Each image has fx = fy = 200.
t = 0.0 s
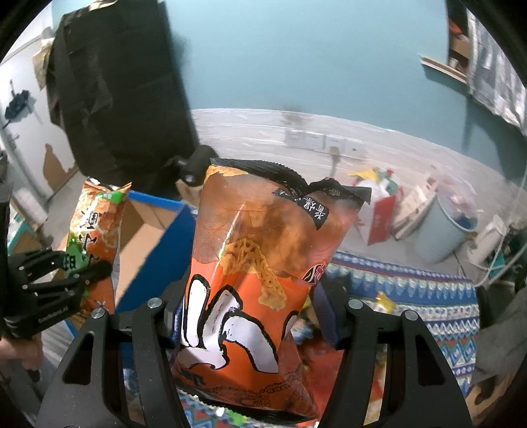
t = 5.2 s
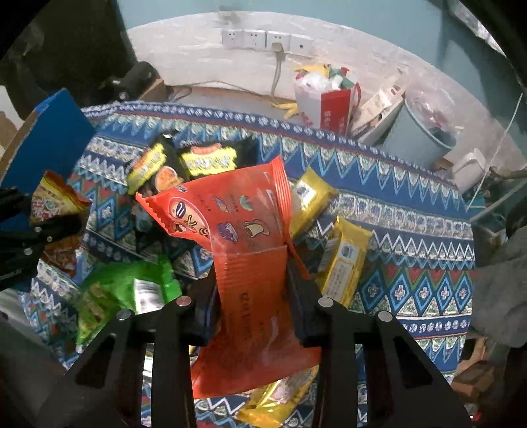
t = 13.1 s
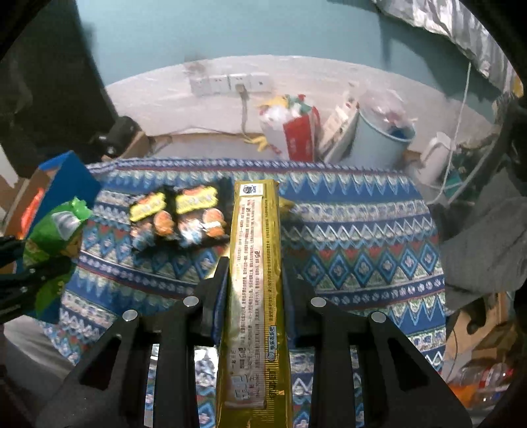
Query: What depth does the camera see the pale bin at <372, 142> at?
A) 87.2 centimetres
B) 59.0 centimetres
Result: B
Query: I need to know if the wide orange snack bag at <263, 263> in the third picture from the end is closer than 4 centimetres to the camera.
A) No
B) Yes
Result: A
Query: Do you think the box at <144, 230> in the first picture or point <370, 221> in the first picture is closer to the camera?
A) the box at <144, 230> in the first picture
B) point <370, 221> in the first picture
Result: A
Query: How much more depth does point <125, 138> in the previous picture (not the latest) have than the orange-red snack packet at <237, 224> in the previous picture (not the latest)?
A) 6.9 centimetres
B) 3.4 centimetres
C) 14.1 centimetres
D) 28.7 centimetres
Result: C
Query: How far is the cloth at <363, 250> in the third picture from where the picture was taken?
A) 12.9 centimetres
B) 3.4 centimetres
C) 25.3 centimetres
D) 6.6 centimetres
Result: C
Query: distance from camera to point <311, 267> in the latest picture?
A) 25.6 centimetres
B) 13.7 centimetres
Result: A
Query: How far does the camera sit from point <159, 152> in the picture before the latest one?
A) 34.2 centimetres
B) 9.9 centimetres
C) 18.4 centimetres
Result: C
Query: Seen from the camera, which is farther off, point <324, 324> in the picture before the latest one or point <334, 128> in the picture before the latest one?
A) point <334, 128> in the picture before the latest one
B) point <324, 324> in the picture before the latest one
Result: A
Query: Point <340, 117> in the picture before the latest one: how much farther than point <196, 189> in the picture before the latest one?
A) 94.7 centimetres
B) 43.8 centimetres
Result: B
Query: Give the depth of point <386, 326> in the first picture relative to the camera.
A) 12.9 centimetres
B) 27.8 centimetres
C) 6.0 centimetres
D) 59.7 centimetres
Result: C
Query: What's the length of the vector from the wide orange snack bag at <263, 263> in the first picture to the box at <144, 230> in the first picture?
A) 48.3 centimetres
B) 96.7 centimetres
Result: A
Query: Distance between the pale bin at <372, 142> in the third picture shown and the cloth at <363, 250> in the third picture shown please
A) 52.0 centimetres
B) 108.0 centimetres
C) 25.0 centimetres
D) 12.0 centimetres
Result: A
